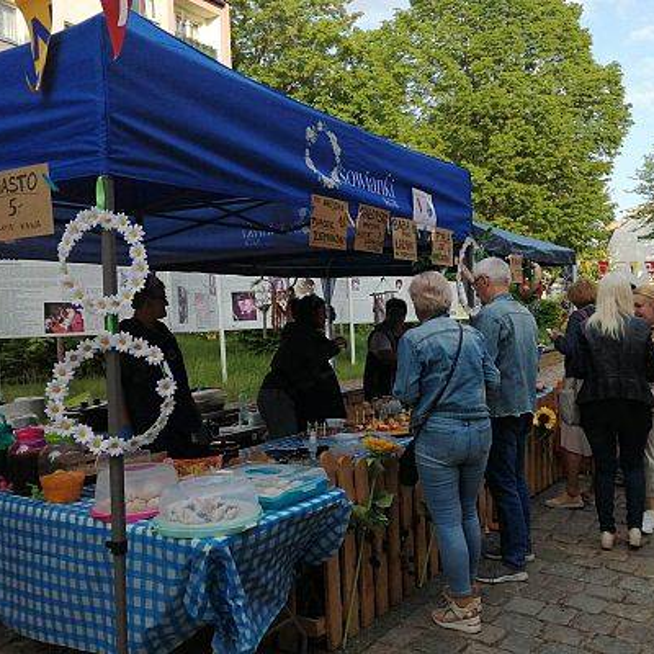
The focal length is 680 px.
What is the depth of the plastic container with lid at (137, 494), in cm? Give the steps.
Endpoints: (95, 486), (177, 480)
Real size ≈ 34.5 cm
Size in pixels = √((177 - 95)² + (486 - 480)²) = 82 px
Distance from the camera = focal length × real size / size in pixels = 680 × 34.5 / 82 = 286.1 cm
